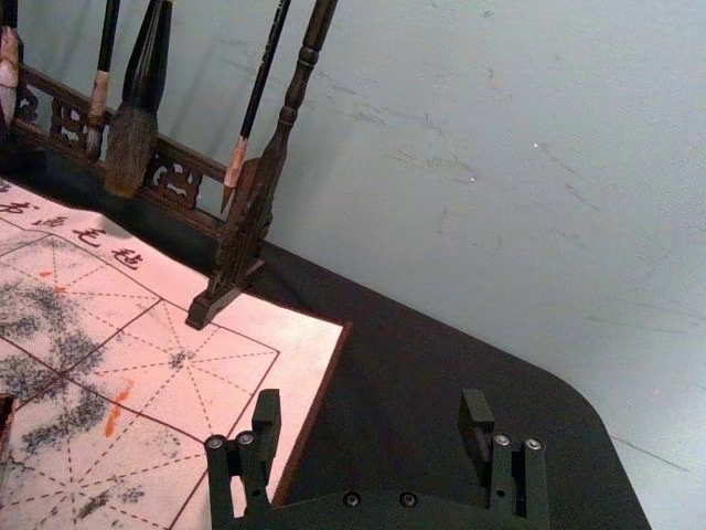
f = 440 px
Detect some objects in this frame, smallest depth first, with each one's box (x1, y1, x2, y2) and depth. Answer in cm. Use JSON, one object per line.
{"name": "white calligraphy felt mat", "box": [0, 180, 344, 530], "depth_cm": 25.2}
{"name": "calligraphy brush", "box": [104, 0, 173, 198], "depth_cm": 30.9}
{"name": "calligraphy brush", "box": [86, 0, 120, 160], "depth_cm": 32.1}
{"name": "dark wooden brush stand", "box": [2, 0, 336, 329], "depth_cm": 34.4}

